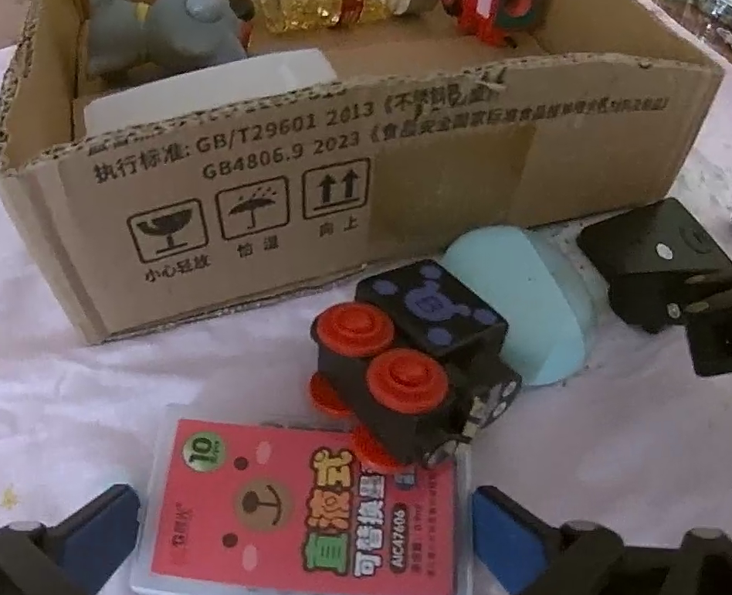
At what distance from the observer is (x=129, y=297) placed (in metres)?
0.159

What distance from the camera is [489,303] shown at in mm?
172

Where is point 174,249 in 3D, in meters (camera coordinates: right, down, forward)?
(-0.052, -0.014, 0.152)

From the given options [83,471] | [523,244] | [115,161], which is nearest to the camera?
[115,161]

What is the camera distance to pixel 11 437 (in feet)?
0.480

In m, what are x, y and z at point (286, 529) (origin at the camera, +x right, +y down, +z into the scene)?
(-0.019, 0.057, 0.133)

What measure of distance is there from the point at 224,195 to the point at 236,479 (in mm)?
74

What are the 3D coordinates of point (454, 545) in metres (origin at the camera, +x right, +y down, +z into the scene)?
(0.024, 0.062, 0.136)

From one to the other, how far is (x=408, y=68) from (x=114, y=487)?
0.220 m

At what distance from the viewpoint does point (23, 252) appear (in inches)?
7.47

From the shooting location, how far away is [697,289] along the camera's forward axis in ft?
0.498

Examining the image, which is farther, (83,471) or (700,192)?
(700,192)

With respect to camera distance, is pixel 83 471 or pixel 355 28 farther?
pixel 355 28

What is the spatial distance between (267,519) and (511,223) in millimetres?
132

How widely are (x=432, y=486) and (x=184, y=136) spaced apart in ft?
0.350

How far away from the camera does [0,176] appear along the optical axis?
11.1 centimetres

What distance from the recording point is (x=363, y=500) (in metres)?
0.140

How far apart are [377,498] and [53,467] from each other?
0.094 metres

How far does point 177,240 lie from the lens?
0.491ft

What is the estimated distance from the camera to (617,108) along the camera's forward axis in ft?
0.569

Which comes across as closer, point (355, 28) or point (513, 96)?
point (513, 96)

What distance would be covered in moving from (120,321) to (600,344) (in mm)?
160

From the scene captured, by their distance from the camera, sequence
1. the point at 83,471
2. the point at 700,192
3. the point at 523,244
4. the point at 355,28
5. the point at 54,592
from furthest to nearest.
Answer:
the point at 355,28 > the point at 700,192 > the point at 523,244 > the point at 83,471 > the point at 54,592
